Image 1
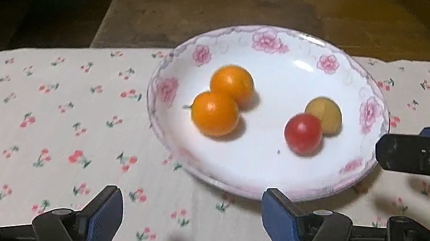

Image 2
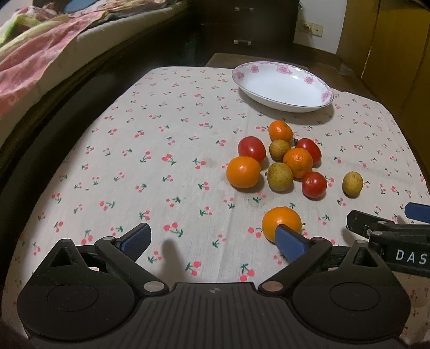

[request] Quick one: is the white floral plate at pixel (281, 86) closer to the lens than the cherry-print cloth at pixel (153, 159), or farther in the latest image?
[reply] farther
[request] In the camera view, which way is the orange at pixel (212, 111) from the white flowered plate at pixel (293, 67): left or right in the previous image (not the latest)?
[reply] left
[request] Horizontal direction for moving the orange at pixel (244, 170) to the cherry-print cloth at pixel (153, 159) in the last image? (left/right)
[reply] left
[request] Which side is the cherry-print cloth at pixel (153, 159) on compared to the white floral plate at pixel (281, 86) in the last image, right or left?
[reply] left
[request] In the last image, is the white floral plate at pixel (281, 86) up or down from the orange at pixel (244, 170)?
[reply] up
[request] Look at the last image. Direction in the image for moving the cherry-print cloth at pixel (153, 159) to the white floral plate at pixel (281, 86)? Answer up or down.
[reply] up
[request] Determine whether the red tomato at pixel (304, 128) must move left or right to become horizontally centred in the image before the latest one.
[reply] left
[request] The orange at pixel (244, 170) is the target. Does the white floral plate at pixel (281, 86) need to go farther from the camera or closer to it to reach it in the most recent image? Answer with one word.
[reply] closer
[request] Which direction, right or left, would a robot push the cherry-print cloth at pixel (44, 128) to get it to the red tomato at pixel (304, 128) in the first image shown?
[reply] right
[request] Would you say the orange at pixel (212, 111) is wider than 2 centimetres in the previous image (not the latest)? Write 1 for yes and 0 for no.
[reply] 1
